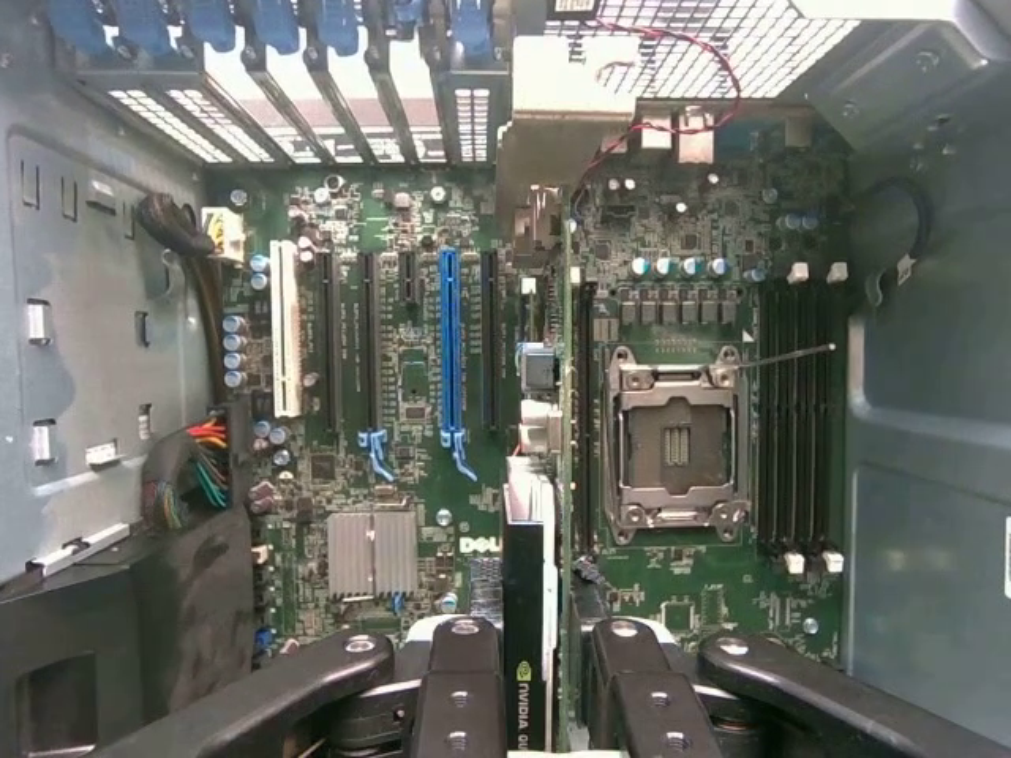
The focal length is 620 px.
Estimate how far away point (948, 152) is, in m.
0.251
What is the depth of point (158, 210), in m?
0.250
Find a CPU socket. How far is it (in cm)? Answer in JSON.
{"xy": [672, 435], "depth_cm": 32.2}
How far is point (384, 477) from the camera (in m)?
0.320
